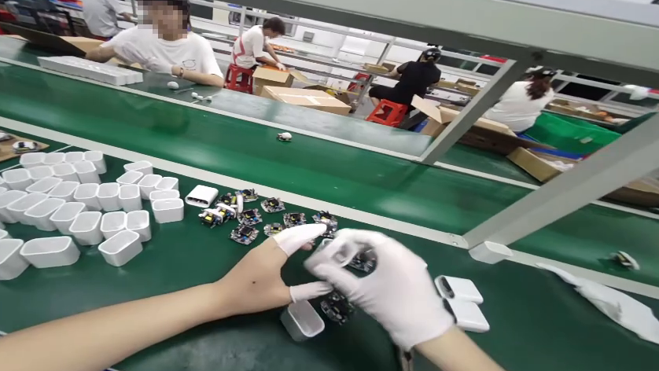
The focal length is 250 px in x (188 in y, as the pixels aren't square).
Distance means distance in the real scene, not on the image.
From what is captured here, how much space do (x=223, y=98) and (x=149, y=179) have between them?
2.525ft

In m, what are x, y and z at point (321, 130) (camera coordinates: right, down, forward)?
(-0.034, -0.267, 0.913)

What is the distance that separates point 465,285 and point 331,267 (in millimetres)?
282

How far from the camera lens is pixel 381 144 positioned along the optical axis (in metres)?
0.98

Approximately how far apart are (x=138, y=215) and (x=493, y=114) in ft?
12.72

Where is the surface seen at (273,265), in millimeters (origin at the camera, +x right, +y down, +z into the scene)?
(-59, 109, 256)

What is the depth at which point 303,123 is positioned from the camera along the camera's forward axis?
92.0 cm

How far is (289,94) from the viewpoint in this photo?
156.9cm

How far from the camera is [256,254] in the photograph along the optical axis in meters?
0.27

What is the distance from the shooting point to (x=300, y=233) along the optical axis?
284 millimetres

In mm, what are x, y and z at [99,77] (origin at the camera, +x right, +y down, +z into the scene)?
(-832, -525, 738)

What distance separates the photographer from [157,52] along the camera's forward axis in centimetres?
99.0

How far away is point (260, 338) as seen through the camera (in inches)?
11.17

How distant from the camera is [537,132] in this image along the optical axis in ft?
12.55

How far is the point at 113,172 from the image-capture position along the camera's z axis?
1.420 ft
